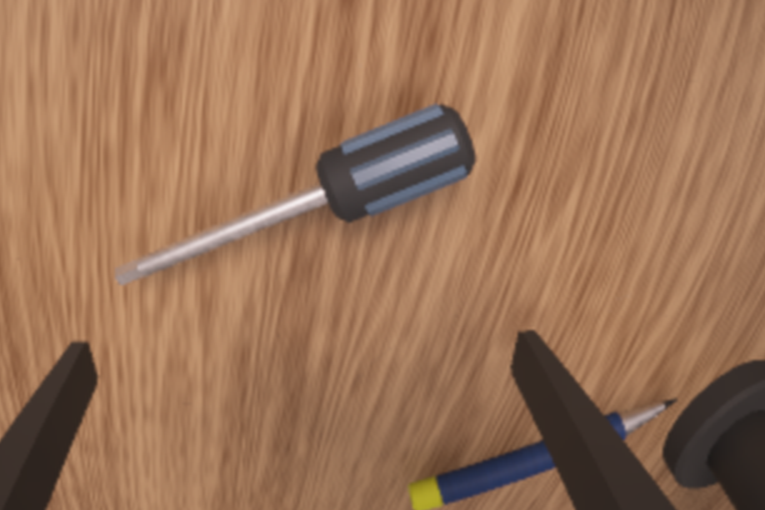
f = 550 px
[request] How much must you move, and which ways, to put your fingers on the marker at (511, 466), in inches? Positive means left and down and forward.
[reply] (-4.0, 5.2, 3.0)
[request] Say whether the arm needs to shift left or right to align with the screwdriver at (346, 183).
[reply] right
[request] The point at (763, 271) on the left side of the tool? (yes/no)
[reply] No
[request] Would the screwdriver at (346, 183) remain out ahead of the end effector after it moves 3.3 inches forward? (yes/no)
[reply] No
